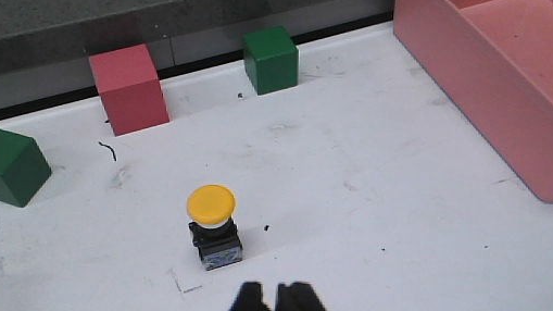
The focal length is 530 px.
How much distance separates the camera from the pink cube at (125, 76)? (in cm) about 52.5cm
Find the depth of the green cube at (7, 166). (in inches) about 18.6in
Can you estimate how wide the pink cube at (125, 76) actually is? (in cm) about 5.6cm
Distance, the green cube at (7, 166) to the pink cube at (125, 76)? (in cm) about 13.8cm
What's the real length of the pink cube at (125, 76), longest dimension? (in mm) about 81mm
